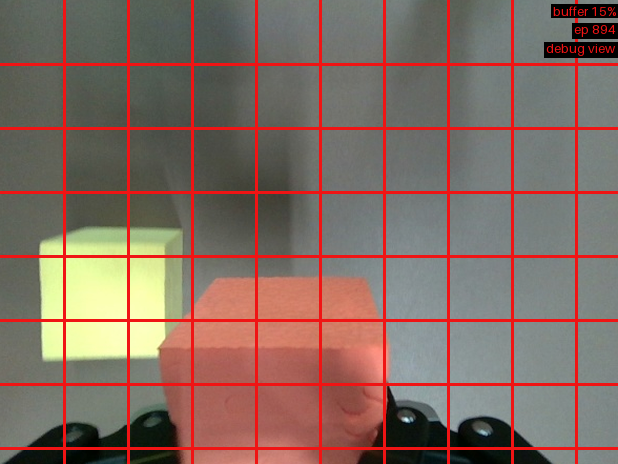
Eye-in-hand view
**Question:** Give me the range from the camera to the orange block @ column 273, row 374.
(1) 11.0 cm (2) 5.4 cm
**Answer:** 1

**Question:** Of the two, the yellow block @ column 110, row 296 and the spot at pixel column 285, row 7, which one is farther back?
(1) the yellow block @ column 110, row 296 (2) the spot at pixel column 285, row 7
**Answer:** 2

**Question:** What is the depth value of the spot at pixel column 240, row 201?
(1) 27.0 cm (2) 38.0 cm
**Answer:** 1

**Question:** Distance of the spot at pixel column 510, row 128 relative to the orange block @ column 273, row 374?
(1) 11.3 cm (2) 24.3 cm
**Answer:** 2

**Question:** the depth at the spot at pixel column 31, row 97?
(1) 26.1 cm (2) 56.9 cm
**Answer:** 1

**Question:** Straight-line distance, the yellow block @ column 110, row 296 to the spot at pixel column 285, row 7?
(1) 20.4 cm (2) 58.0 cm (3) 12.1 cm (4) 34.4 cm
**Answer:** 1

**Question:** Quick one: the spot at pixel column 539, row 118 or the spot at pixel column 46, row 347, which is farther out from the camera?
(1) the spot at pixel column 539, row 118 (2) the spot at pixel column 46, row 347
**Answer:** 1

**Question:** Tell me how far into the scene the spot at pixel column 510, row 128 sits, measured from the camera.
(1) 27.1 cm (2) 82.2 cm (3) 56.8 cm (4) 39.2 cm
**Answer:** 1

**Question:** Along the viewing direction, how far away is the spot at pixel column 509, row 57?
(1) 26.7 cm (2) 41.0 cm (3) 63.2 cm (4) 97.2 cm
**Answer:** 1

